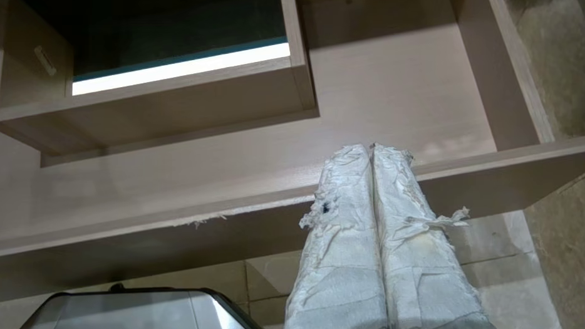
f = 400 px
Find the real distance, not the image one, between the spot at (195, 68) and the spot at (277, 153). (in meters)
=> about 0.244 m
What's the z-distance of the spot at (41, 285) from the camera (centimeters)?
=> about 54.3 cm
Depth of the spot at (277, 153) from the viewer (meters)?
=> about 0.613 m
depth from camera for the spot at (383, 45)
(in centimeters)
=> about 64.9 cm
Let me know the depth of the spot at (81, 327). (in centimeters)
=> about 58.0 cm
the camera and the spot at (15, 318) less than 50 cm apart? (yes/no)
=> no
